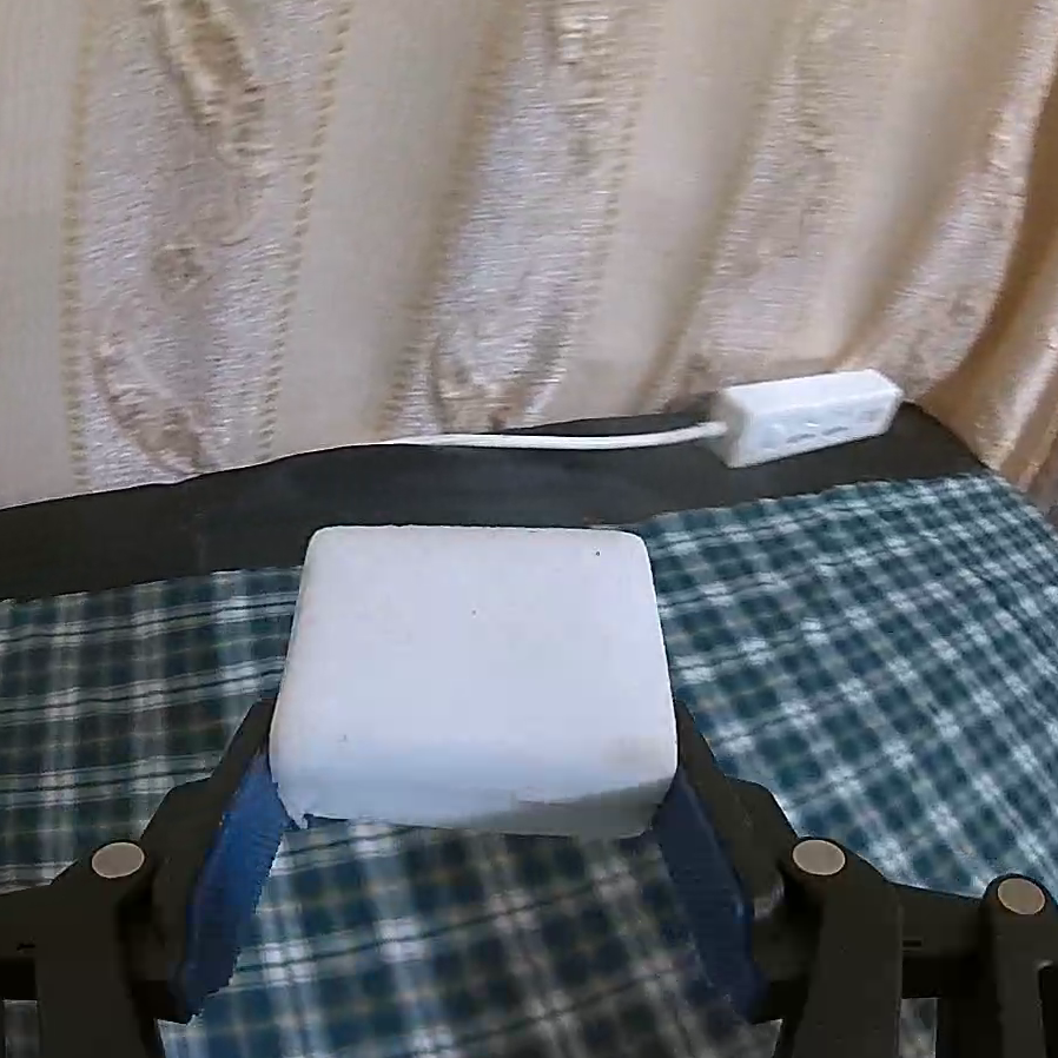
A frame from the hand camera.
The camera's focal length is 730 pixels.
If a robot asked for the leftmost of the white block @ (x=478, y=679) and the white power strip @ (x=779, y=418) picked the white block @ (x=478, y=679), did it make a mistake?
No.
Suppose the image were accidentally flipped horizontally. Would the white block @ (x=478, y=679) then show up to the right or left of the white power strip?
Right.
